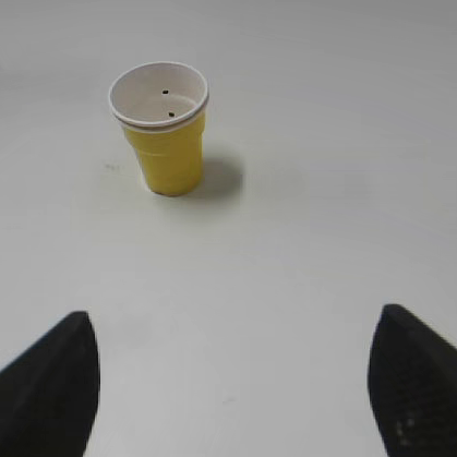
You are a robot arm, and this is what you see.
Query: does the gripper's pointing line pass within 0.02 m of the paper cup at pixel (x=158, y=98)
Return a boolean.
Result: False
